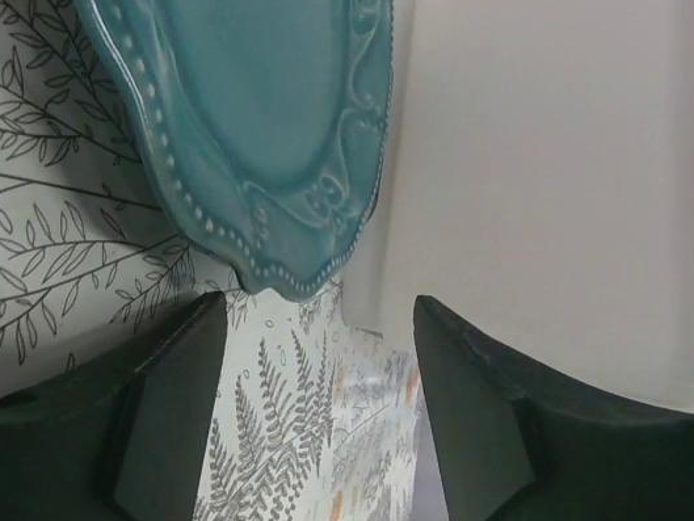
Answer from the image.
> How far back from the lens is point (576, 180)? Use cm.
24.2 centimeters.
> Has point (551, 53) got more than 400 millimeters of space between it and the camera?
No.
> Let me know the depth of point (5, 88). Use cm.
8.6 centimeters.
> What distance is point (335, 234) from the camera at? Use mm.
193 millimeters.
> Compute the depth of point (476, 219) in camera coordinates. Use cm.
25.6 centimeters.
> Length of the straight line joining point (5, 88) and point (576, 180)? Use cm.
22.9 centimeters.
